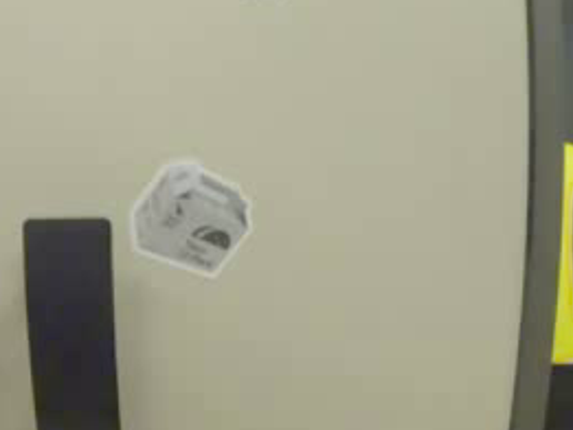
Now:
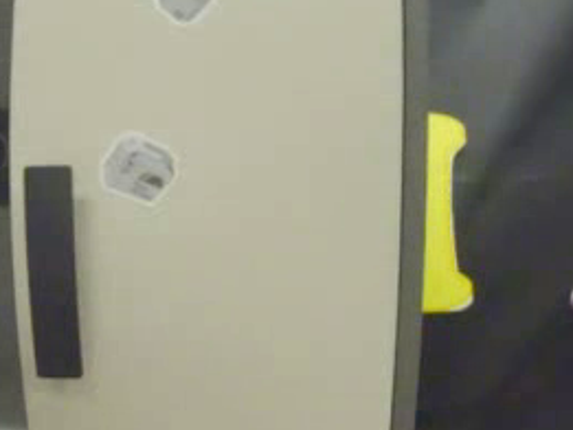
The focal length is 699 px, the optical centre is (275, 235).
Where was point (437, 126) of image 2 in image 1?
[567, 153]
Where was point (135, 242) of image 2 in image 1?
[190, 299]
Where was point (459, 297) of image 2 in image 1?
out of view
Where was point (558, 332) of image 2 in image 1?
out of view
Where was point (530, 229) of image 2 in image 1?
out of view
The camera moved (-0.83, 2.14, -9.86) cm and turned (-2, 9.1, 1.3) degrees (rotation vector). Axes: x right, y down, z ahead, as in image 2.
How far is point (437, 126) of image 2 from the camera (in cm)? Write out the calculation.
Same point in image 1: (567, 153)
Lens distortion: too large to triangulate
Estimated depth ≈ 96.2 cm
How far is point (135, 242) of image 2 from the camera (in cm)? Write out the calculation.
Same point in image 1: (190, 299)
Lens distortion: too large to triangulate
Estimated depth ≈ 44.2 cm
